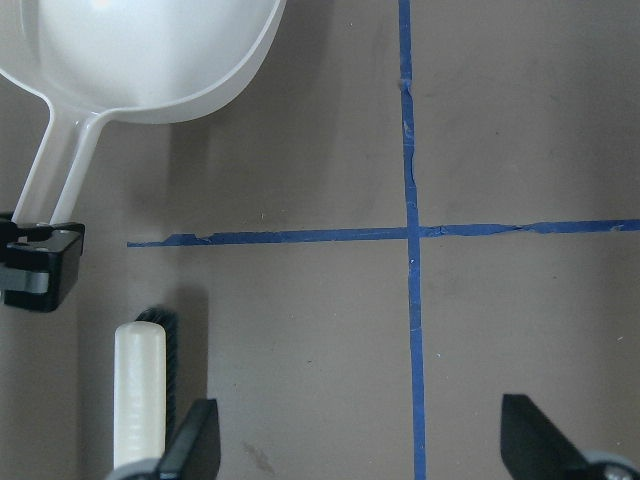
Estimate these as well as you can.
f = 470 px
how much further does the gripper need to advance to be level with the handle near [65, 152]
5.0 inches
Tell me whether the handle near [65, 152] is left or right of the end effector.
left
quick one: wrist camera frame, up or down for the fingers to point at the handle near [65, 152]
up
